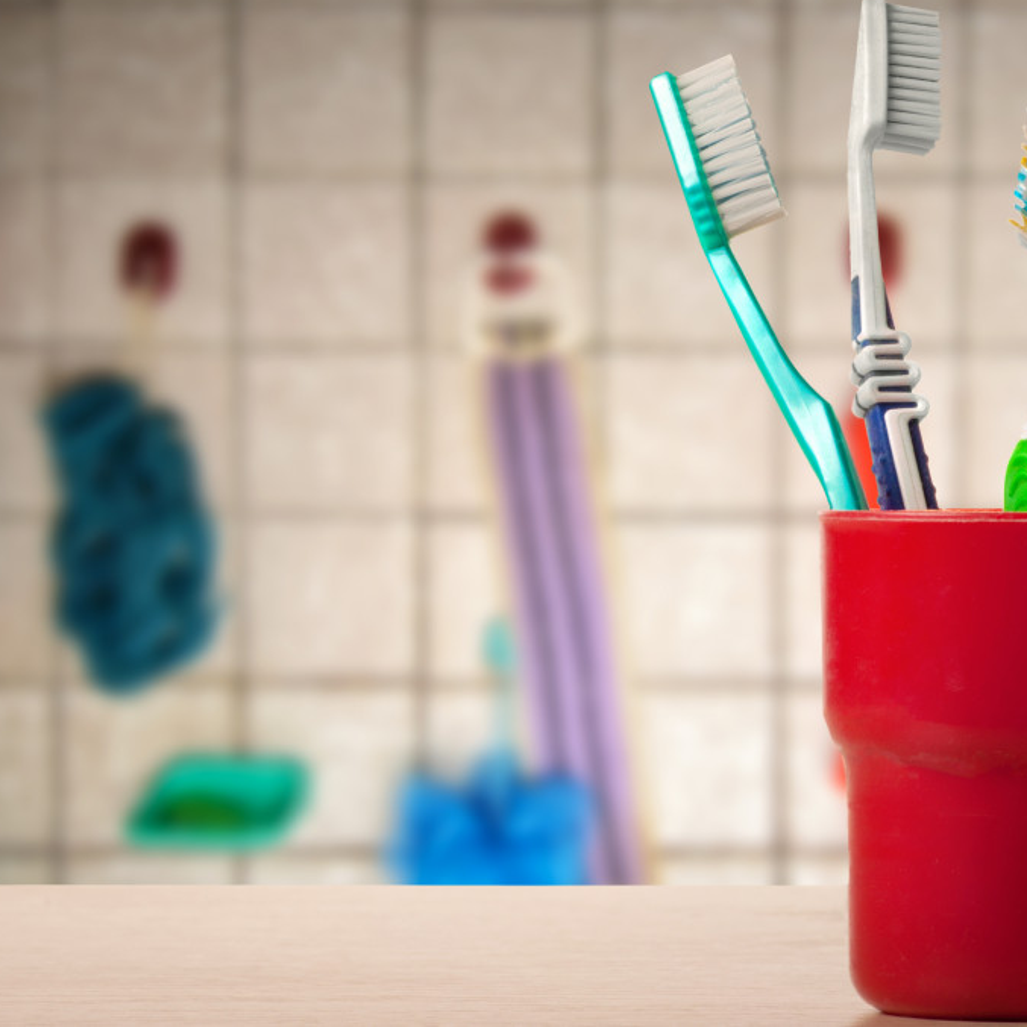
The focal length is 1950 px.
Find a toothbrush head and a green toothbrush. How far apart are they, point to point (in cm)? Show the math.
Toothbrush head: pixel (716, 150), depth ≈ 38.3 cm
Green toothbrush: pixel (734, 211), depth ≈ 38.4 cm
Gap across the image ≈ 1.2 cm
Depth gap = 38.4 - 38.3 = 0.1 cm
Straight-line distance = √(gap across the image² + depth gap²) = √(1.2² + 0.1²) = 1.2 cm
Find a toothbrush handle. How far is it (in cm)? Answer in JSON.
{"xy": [791, 390], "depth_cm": 37.3}
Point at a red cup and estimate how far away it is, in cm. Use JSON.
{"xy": [1017, 753], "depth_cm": 36.1}
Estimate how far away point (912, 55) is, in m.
0.380
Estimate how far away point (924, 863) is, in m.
0.366
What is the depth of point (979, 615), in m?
0.361
